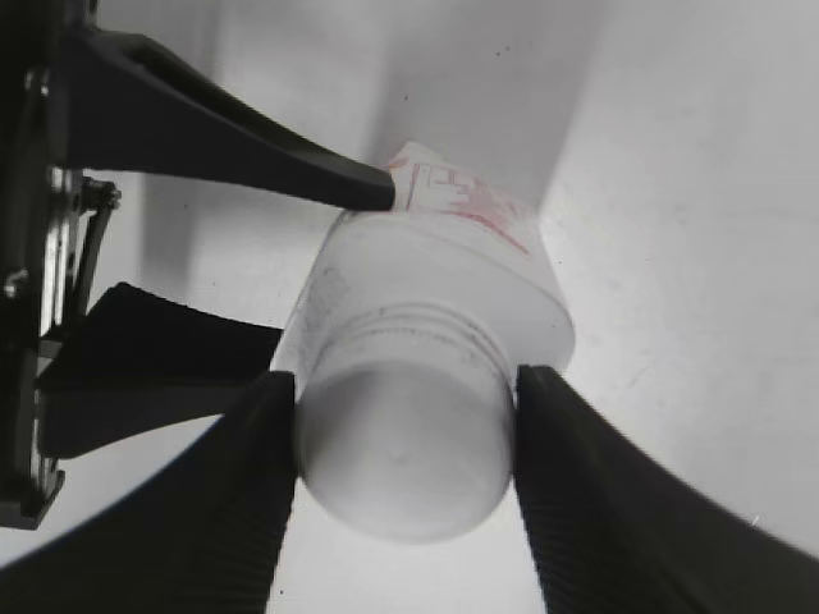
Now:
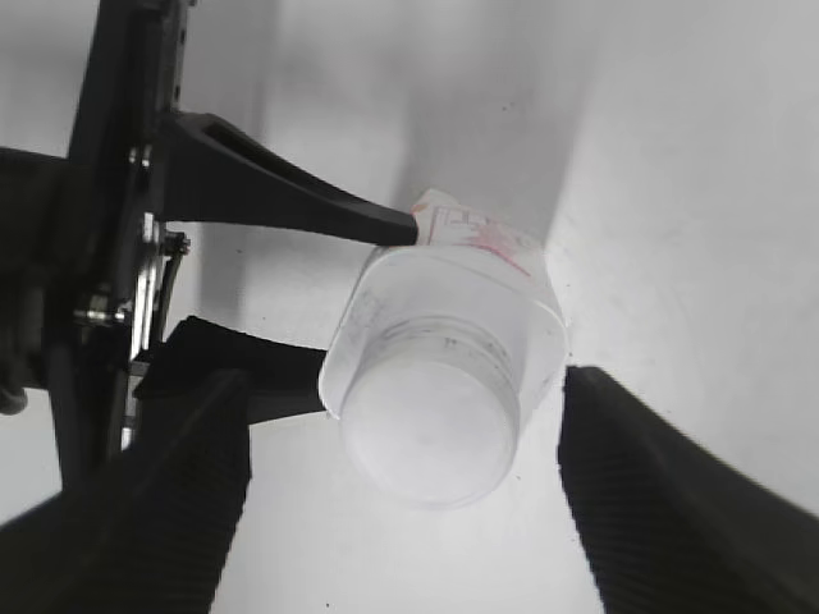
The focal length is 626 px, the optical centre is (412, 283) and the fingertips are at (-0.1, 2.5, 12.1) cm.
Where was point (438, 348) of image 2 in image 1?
[417, 346]
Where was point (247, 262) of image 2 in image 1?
[197, 218]
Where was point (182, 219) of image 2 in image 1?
[94, 167]
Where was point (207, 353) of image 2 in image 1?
[138, 331]
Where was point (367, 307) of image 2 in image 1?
[330, 288]
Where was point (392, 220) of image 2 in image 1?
[363, 179]
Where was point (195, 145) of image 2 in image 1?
[112, 71]
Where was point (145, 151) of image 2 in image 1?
[43, 76]
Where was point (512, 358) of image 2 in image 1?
[507, 358]
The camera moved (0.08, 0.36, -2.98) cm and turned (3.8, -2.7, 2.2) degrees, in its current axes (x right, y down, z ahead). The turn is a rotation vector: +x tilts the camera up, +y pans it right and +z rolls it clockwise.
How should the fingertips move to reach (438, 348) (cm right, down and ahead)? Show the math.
Same point in image 1: (417, 346)
Lens distortion: small
Corrected for the turn = (417, 346) rotated by (-3.8, 2.7, -2.2) degrees = (450, 388)
Disparity in y = 388 − 348 = 40 px
Pixels from centre = 388 − 283 = 105 px
Depth = (focal length × move down − pixels from centre × move ahead) ÷ disparity = (626 × 0.36 − 105 × (-2.98)) ÷ 40 = (225.36 − (-312.9)) ÷ 40 = 538.26 ÷ 40 = 13.5 cm
Right of the camera = (x − centre x) × depth ÷ focal length = (438 − 412) × 13.5 ÷ 626 = 0.6 cm
Down from the camera = (y − centre y) × depth ÷ focal length = (348 − 283) × 13.5 ÷ 626 = 1.4 cm
Offset = (right, down, depth) − fingertips = (0.6, 1.4, 13.5) − (-0.1, 2.5, 12.1) = (0.7, -1.1, 1.4) cm
Is that point where the fingertips would close? no
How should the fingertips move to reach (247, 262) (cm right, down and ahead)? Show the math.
Same point in image 1: (197, 218)
Lens distortion: small
Corrected for the turn = (197, 218) rotated by (-3.8, 2.7, -2.2) degrees = (229, 268)
Disparity in x = 229 − 247 = -18 px
Pixels from centre = 229 − 412 = -183 px
Depth = (focal length × move right − pixels from centre × move ahead) ÷ disparity = (626 × 0.08 − (-183) × (-2.98)) ÷ (-18) = (50.08 − 545.34) ÷ (-18) = -495.26 ÷ (-18) = 27.5 cm
Right of the camera = (x − centre x) × depth ÷ focal length = (247 − 412) × 27.5 ÷ 626 = -7.2 cm
Down from the camera = (y − centre y) × depth ÷ focal length = (262 − 283) × 27.5 ÷ 626 = -0.9 cm
Offset = (right, down, depth) − fingertips = (-7.2, -0.9, 27.5) − (-0.1, 2.5, 12.1) = (-7.1, -3.4, 15.4) cm
Is that point where the fingertips would close? no
